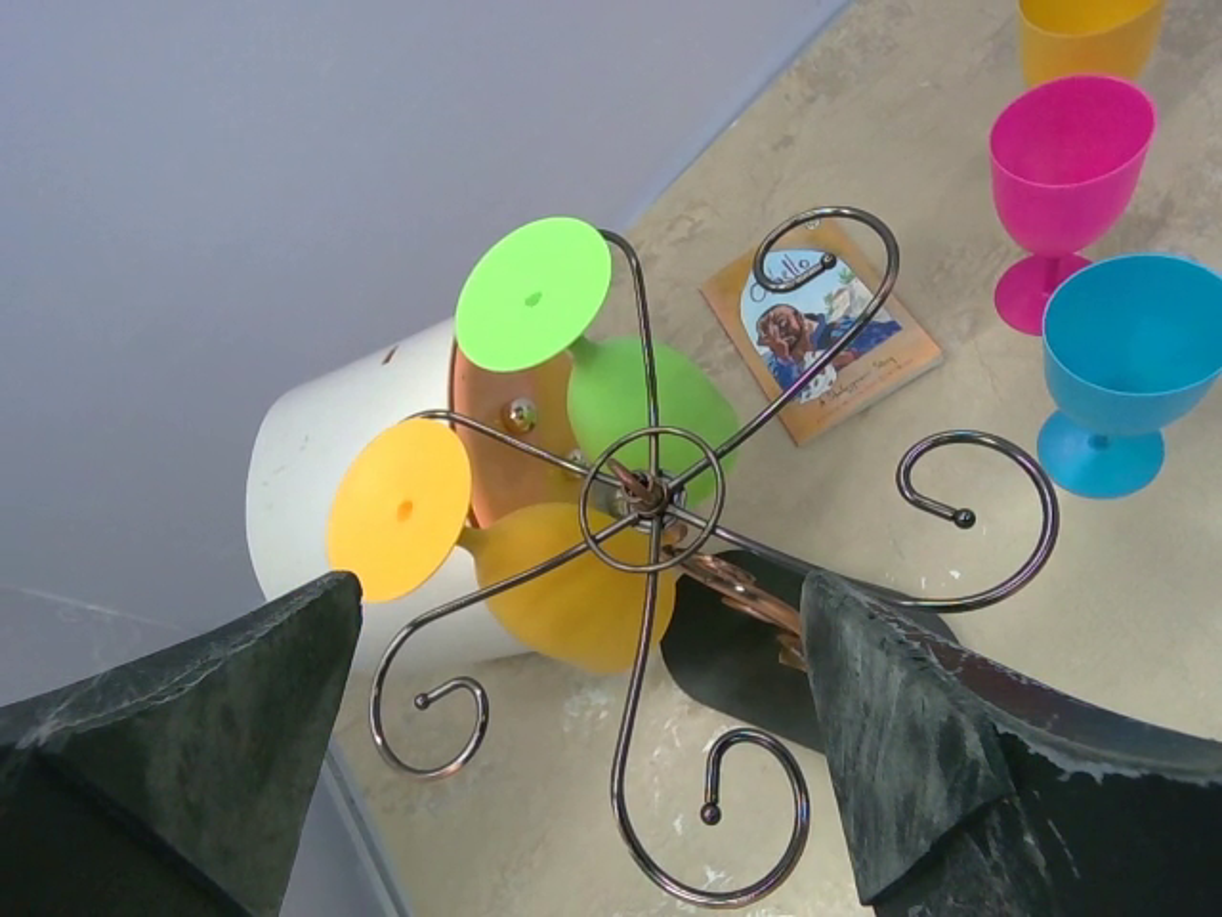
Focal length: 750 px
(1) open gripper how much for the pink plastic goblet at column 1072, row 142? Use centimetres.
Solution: 7.9
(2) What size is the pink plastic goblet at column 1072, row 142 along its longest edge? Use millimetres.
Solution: 179
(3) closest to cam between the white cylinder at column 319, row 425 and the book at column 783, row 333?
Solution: white cylinder
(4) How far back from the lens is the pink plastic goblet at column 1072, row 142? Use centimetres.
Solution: 47.3
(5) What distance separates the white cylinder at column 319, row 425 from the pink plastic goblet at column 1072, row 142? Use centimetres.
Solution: 51.5
